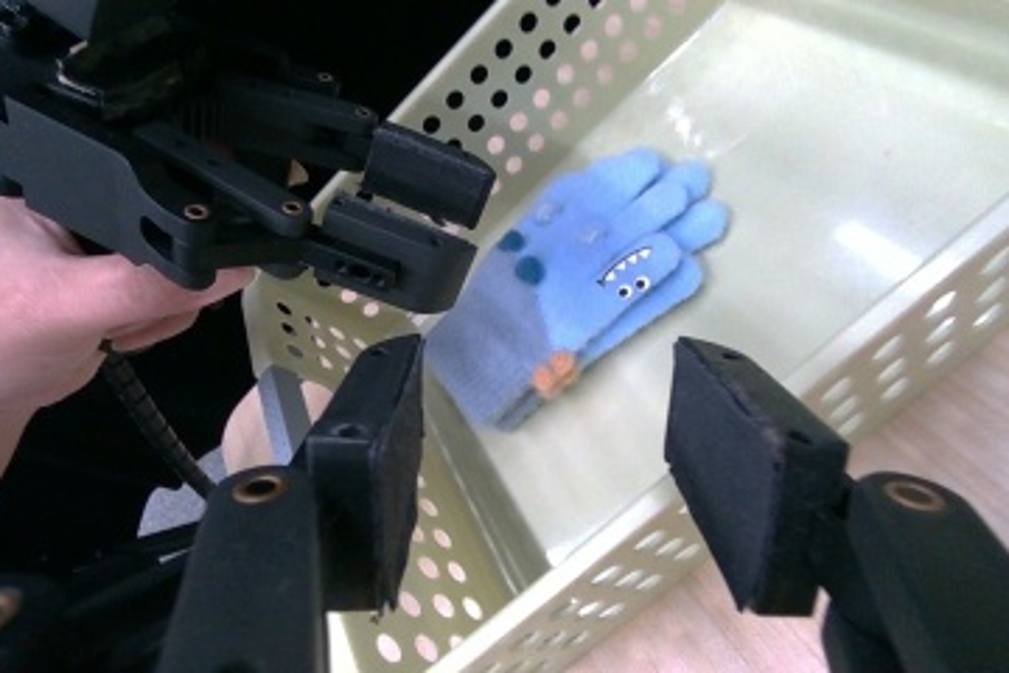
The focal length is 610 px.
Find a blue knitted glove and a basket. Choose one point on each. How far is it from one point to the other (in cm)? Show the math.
Blue knitted glove: pixel (589, 270), depth ≈ 24.6 cm
Basket: pixel (878, 116), depth ≈ 22.5 cm
Offset in the image plane ≈ 11.8 cm
Depth offset = 24.6 - 22.5 = 2.1 cm
Straight-line distance = sqrt(offset in the image plane^2 + depth offset^2) = sqrt(11.8^2 + 2.1^2) = 12.0 cm
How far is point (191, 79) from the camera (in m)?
0.176
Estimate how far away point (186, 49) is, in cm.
18.0
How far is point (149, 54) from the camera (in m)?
0.170
